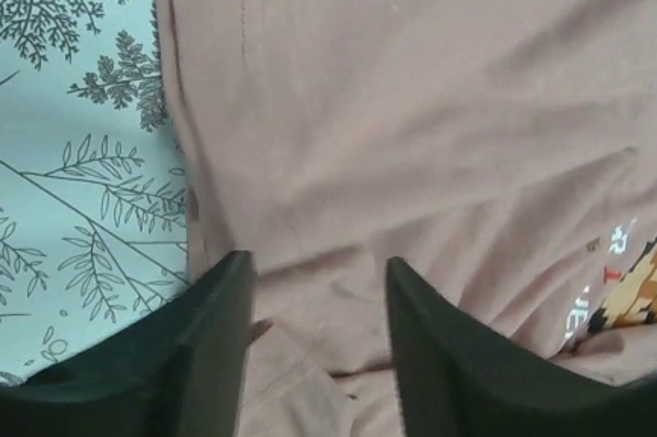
Would you say the cloth at <510, 61> is less than 32 cm from the gripper's fingertips? Reply YES or NO.
=> YES.
